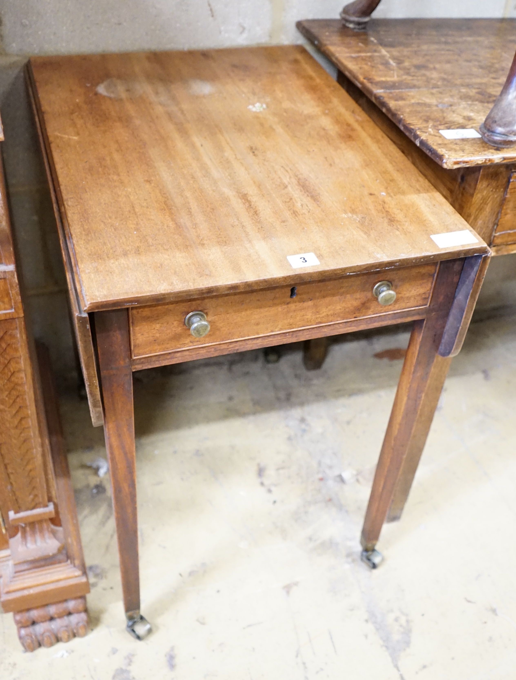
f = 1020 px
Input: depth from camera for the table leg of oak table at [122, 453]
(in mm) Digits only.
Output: 1558
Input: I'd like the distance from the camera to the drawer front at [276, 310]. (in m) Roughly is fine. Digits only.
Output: 1.48
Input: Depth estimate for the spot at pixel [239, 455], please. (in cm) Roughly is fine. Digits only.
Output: 218
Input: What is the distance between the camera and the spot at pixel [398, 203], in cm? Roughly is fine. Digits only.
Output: 155
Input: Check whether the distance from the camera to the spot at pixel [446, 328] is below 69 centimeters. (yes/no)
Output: no
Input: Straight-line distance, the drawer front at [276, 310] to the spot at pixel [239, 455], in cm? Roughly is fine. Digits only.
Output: 76
